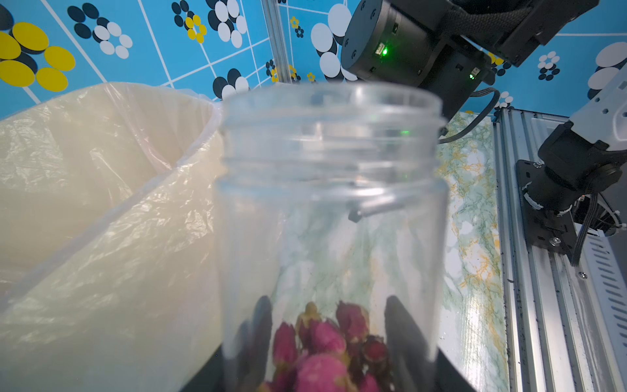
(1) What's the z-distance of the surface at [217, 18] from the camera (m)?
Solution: 0.578
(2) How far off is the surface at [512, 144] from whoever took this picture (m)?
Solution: 0.532
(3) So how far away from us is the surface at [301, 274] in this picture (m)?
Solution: 0.094
